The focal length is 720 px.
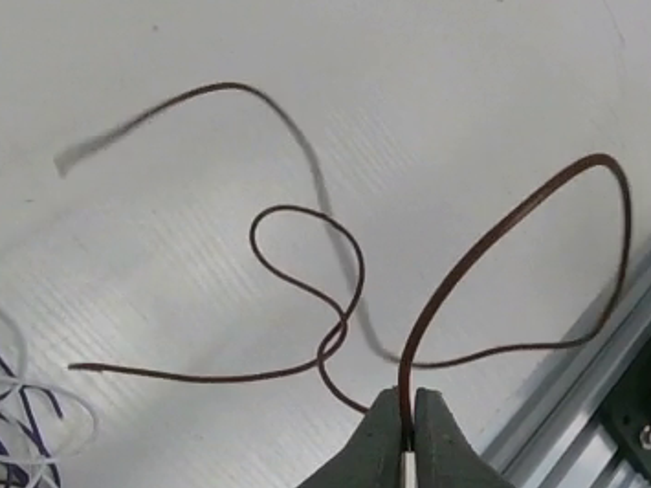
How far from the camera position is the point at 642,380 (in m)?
0.429

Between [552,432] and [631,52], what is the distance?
0.898 ft

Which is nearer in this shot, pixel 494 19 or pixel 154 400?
pixel 154 400

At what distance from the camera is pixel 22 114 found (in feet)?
1.049

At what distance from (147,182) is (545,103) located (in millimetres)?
252

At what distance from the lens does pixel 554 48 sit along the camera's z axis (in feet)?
1.516

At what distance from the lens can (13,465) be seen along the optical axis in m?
0.289

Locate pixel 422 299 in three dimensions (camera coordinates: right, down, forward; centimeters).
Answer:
(5.2, 3.0, 38.3)

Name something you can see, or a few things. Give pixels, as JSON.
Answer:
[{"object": "brown strand", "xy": [628, 221]}]

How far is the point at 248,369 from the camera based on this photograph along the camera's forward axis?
33.6cm

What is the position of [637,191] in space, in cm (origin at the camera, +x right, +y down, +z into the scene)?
(21.1, -3.6, 47.2)

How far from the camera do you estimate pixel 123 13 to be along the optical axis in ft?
1.139

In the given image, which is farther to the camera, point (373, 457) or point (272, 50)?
point (272, 50)

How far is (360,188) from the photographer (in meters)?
0.380

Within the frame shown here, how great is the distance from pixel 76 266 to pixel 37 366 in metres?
0.043

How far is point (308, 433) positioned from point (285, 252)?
0.289ft

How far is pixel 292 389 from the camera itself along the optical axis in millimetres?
342

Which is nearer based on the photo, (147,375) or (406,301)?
(147,375)
